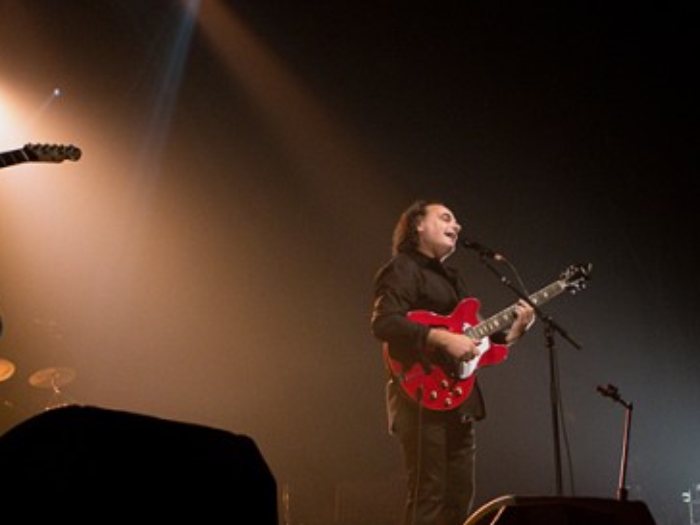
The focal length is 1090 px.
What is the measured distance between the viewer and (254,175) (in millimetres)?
10830

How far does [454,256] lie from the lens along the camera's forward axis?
10.5 metres

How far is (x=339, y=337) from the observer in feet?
35.0

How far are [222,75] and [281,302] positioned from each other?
2.33 m

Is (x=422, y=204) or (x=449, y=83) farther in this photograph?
(x=449, y=83)

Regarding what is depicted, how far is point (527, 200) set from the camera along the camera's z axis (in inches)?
414

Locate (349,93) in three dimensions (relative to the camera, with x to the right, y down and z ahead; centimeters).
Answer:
(-1, -167, 1074)

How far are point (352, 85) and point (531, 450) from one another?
3.91 meters

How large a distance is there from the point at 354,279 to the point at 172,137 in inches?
90.6

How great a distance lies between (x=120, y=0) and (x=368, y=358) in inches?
164

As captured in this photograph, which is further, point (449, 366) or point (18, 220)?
point (18, 220)

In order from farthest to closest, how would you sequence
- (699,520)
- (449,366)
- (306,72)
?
1. (306,72)
2. (699,520)
3. (449,366)

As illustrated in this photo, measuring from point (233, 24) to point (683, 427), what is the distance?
5687mm

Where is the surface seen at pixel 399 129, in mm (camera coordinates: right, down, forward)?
(481, -1306, 10716)

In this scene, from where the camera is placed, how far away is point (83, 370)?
1055 cm

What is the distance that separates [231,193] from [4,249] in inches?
89.2

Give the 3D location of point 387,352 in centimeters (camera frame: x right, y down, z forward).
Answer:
(22, 53, 635)

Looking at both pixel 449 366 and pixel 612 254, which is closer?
pixel 449 366

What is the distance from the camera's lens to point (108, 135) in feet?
34.7

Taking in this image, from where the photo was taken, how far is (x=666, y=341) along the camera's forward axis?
1034 cm

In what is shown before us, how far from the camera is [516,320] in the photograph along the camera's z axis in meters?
6.57

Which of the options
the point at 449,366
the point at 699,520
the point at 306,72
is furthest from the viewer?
the point at 306,72

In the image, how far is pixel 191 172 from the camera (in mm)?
10770
